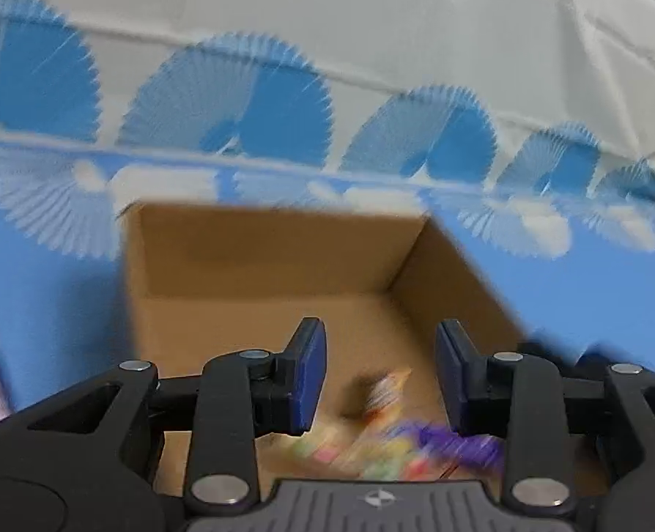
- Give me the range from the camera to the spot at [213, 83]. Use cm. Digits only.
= 59.1
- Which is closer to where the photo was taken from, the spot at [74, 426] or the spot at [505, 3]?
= spot at [74, 426]
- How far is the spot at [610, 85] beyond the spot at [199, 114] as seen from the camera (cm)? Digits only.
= 25.7
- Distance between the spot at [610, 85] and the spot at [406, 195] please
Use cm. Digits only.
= 47.5
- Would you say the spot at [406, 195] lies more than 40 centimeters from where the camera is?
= Yes.
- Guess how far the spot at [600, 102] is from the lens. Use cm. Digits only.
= 87.2
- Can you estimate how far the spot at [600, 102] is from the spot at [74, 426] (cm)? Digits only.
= 100.9
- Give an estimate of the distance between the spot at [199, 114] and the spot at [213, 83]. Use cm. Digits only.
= 4.0
